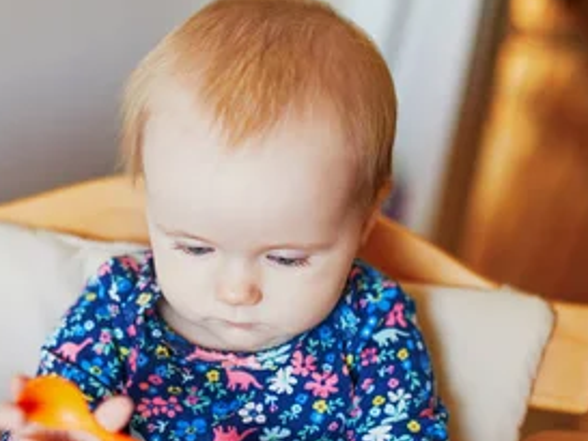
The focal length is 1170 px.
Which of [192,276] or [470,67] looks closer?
[192,276]

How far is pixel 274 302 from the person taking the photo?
81 centimetres

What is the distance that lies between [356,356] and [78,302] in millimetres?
219

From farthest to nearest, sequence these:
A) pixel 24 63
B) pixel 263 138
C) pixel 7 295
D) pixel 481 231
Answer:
1. pixel 481 231
2. pixel 24 63
3. pixel 7 295
4. pixel 263 138

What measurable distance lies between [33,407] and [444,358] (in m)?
0.40

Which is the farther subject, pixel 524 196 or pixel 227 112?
pixel 524 196

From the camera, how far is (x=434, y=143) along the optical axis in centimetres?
186

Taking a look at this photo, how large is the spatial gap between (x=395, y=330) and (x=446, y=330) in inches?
3.3

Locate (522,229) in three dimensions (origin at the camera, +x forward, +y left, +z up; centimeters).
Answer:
(298, -57, -2)

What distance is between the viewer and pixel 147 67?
0.80m

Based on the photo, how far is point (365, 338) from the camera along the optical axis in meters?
0.90

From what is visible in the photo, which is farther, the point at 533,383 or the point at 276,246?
the point at 533,383

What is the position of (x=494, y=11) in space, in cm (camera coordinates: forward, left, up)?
(199, -33, 34)

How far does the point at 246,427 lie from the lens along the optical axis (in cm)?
89

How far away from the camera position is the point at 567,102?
4170 millimetres

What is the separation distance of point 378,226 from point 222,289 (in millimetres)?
284

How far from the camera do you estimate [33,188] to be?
4.58 feet

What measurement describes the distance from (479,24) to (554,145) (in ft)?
6.19

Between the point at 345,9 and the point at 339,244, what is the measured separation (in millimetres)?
1089

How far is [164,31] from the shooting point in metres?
1.52

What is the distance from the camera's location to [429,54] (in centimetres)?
182

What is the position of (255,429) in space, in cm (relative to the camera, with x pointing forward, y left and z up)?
(89, 3, -16)

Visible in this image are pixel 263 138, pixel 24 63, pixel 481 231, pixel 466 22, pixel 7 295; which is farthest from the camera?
pixel 481 231
